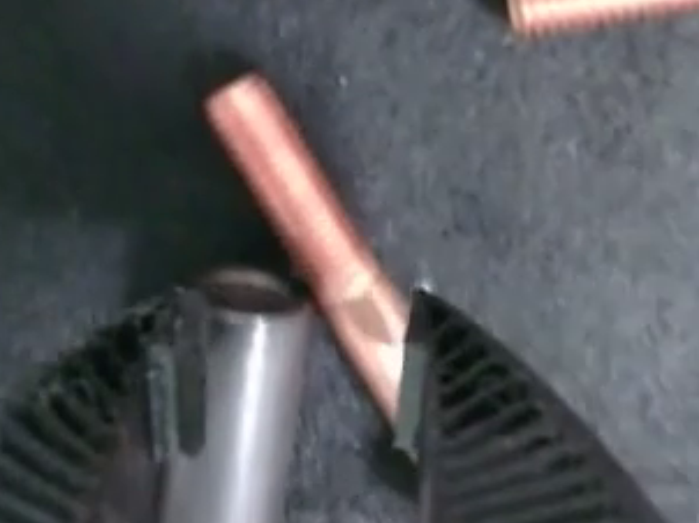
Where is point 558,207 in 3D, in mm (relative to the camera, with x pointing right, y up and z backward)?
(29, 8, -151)

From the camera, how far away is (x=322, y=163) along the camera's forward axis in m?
0.151

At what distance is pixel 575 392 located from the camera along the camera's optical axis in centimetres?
15.9

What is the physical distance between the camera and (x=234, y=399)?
0.144m

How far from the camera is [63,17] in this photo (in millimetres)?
147

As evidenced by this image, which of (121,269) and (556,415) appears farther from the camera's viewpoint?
(121,269)

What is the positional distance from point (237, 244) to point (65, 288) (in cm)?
2.9

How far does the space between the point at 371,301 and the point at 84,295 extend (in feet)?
0.153

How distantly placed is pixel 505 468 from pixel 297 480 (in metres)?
0.071

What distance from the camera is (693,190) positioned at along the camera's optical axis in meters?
0.149

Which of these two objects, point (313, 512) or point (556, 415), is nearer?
point (556, 415)

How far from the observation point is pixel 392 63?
14.6cm

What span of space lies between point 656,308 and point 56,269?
3.48 inches

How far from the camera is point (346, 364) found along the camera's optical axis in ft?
0.523

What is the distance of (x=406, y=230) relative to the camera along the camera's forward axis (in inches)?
6.05

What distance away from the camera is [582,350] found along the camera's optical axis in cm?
15.7

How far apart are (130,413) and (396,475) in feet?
0.210

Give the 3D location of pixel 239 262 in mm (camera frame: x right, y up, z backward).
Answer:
(-16, 0, -158)

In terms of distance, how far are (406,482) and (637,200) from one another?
0.055 metres

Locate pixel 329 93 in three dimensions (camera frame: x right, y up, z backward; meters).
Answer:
(-0.003, 0.024, -0.148)
